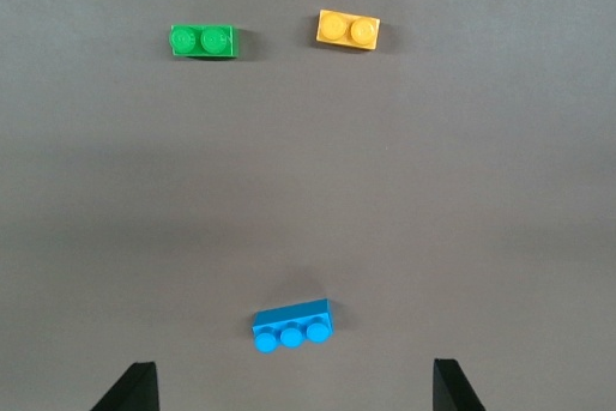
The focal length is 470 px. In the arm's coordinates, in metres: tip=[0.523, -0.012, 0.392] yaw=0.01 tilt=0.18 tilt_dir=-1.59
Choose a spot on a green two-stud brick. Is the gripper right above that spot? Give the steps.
Green two-stud brick: at (197, 41)
Spot straight below the gripper: (319, 156)
Error right in the picture ≈ -0.122 m
Error up in the picture ≈ 0.131 m
Picture right, in the arm's axes = (cos(yaw), sin(yaw)) = (cos(0.01), sin(0.01)) = (1.000, 0.010)
Picture up, in the arm's axes = (-sin(yaw), cos(yaw)) = (-0.010, 1.000)
Move = error right × picture right + error up × picture up = -0.122 × (1.000, 0.010) + 0.131 × (-0.010, 1.000) = (-0.123, 0.130) m
New position = tip + move = (0.523, -0.012) + (-0.123, 0.130) = (0.400, 0.118) m
Distance to move = √((-0.123)² + 0.130²) = 0.179 m
Lined up (within 0.02 m)? 0.179 ≥ 0.02, so no
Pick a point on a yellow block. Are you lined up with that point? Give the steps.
Yellow block: at (343, 29)
Spot straight below the gripper: (319, 156)
Error right in the picture ≈ 0.028 m
Error up in the picture ≈ 0.139 m
Picture right, in the arm's axes = (cos(yaw), sin(yaw)) = (cos(0.01), sin(0.01)) = (1.000, 0.010)
Picture up, in the arm's axes = (-sin(yaw), cos(yaw)) = (-0.010, 1.000)
Move = error right × picture right + error up × picture up = 0.028 × (1.000, 0.010) + 0.139 × (-0.010, 1.000) = (0.027, 0.139) m
New position = tip + move = (0.523, -0.012) + (0.027, 0.139) = (0.550, 0.127) m
Distance to move = √(0.027² + 0.139²) = 0.142 m
Lined up (within 0.02 m)? 0.142 ≥ 0.02, so no
